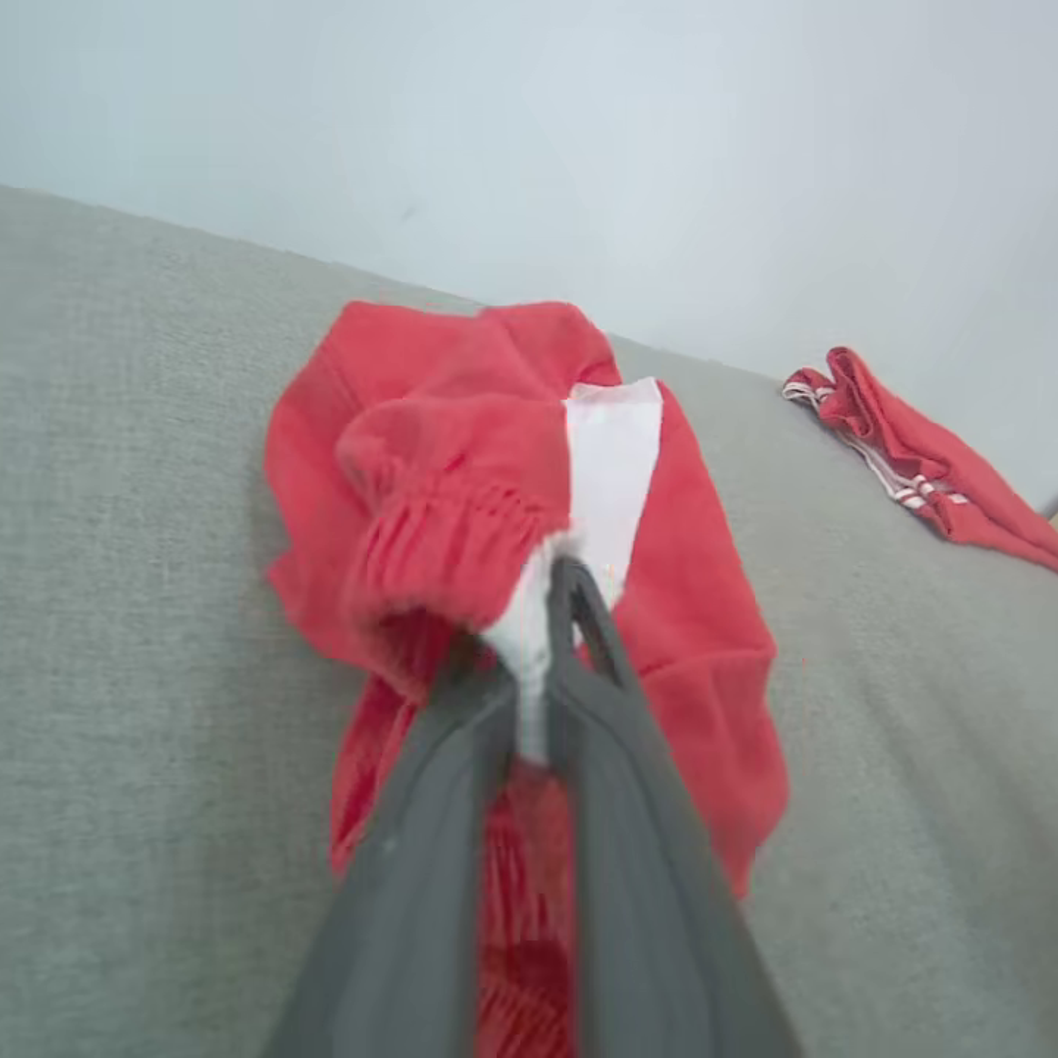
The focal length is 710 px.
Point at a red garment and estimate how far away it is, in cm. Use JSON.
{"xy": [941, 479], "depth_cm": 46.1}
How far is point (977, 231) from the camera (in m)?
0.76
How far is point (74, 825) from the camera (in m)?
0.13
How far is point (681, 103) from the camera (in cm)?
56.8
